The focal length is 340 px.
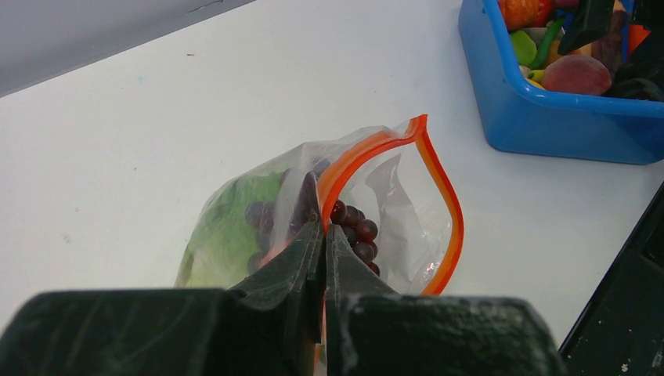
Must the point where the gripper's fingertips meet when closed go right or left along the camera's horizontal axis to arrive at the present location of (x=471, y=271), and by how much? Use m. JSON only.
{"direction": "right", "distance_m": 0.156}

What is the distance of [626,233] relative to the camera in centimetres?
42.4

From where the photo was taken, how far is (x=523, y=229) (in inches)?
16.34

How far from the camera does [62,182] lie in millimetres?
400

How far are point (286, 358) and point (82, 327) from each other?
0.125 ft

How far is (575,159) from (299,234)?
0.511m

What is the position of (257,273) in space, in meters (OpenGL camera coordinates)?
(-0.021, -0.022, -0.090)

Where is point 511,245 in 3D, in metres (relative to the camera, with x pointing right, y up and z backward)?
(0.208, -0.064, -0.401)

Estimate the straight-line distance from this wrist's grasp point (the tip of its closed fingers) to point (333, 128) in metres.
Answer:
0.347

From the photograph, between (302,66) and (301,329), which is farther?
(302,66)

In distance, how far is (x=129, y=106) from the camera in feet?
1.548

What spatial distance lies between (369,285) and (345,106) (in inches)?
17.67

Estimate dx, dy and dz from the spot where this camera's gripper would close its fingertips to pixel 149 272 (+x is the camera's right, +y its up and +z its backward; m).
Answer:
(-0.190, -0.068, -0.202)

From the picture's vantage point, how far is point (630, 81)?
16.02 inches

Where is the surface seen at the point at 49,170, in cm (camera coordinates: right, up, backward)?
(-34.9, 2.6, -40.8)

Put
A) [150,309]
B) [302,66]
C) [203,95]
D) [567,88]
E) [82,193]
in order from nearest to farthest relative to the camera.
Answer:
[150,309] < [82,193] < [567,88] < [203,95] < [302,66]

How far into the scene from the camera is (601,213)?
438 millimetres

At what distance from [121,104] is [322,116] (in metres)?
0.283

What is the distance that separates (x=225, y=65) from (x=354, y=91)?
0.207 metres

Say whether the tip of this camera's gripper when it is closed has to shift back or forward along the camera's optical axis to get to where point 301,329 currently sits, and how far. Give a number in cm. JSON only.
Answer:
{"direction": "back", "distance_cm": 7.2}

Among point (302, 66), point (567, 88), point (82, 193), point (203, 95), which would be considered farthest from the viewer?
point (302, 66)

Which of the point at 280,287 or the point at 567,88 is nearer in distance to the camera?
the point at 280,287

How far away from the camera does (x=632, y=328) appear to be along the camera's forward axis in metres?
0.357

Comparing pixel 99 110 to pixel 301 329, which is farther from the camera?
pixel 99 110

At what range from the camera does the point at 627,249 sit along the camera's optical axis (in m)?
0.410

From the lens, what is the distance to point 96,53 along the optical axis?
0.527 m

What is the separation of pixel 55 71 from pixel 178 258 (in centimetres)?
37.6
